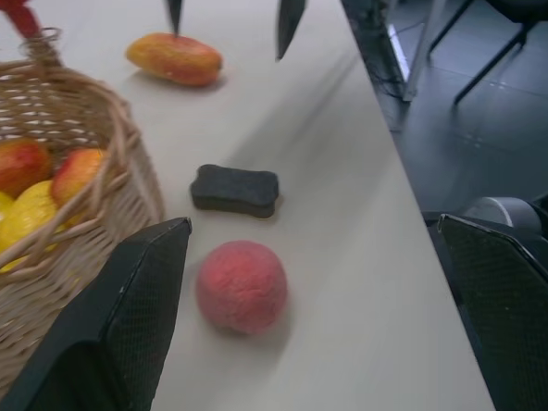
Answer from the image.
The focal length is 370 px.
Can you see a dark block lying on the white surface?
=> Yes, a dark block is lying on the white surface.
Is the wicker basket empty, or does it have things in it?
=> It has things in it
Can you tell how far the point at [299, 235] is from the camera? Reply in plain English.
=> The z-distance from the camera to the point at [299, 235] is 11.0 inches.
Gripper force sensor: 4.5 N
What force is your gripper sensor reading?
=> My gripper force sensor reads 4.5 N.
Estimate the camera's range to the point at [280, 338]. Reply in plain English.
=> The depth of the point at [280, 338] is 9.0 inches.
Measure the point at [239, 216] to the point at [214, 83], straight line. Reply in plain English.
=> Measured in 3D, the distance from the point at [239, 216] to the point at [214, 83] is 7.9 inches.
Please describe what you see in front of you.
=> I see a pale tabletop with a wicker basket of fruit-like items on the left, and a reddish ball, a dark block and an orange-yellow fruit lying beside it. Dark gripper parts are at the edges of the view. Beyond the table there is a grey floor with some furniture legs.
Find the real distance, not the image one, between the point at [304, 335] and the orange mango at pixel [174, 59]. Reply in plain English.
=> The point at [304, 335] and the orange mango at pixel [174, 59] sit about 11.9 inches from each other.
